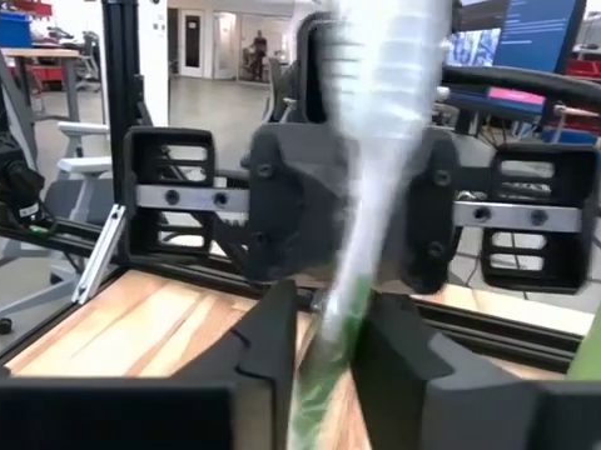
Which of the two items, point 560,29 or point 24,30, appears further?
point 24,30

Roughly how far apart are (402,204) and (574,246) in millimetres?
72

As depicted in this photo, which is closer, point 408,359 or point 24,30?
point 408,359

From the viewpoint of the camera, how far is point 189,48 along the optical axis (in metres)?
4.585

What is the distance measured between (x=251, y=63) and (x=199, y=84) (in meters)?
0.675

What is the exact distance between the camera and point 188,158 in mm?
175

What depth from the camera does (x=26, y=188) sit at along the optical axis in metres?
0.658

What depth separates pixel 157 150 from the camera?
0.172 metres

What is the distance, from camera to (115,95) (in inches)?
20.73

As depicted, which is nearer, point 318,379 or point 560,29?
point 318,379

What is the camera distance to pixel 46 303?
67.83 inches

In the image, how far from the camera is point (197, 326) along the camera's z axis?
1.725 feet

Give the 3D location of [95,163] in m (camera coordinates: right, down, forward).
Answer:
(-0.656, -0.198, 1.266)

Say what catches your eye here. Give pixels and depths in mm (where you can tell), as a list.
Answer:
- wrapped green handle (322, 374): 87 mm
- clear wrapper (383, 113)

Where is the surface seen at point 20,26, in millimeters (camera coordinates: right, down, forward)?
(-2104, -1491, 2931)

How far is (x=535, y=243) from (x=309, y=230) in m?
0.095

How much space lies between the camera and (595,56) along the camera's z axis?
4.739 m

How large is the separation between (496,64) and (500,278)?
807 millimetres
